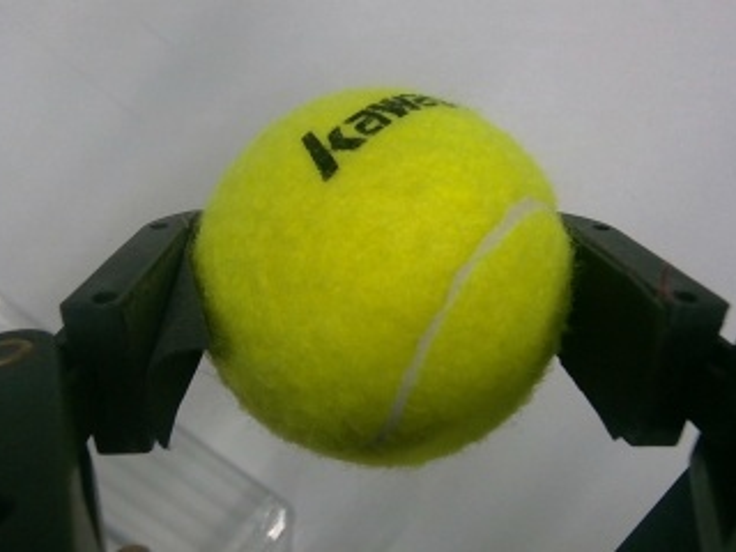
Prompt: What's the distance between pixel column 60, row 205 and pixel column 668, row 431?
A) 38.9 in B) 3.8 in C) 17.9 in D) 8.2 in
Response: D

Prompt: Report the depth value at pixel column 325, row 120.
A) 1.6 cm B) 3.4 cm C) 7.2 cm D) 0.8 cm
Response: C

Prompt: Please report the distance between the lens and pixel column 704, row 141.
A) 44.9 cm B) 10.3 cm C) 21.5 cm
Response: C

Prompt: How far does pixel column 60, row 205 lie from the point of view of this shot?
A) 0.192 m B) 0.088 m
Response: A

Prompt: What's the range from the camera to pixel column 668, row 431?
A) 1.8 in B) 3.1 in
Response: B

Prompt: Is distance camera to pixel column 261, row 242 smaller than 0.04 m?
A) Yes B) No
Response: B

